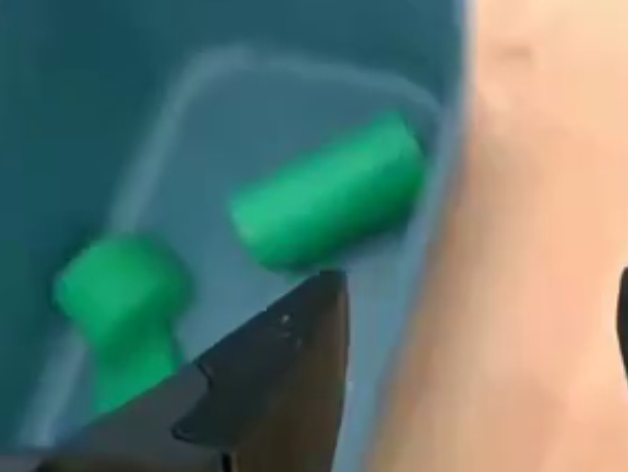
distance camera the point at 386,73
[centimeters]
24.3 cm.
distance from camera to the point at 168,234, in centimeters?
26.5 cm.
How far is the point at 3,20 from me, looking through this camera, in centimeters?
21.9 cm.
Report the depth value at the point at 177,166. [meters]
0.271 m.
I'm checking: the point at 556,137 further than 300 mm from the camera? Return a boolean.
False
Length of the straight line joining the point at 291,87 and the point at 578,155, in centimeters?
10.5 cm.
